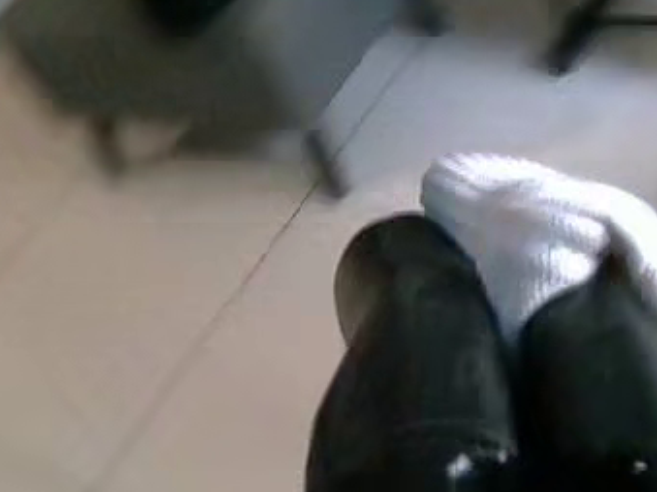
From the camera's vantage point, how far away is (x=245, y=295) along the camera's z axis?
1.16m

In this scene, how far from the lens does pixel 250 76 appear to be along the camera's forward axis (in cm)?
103.8

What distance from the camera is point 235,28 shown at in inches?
38.90

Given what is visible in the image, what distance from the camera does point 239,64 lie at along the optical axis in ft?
3.37
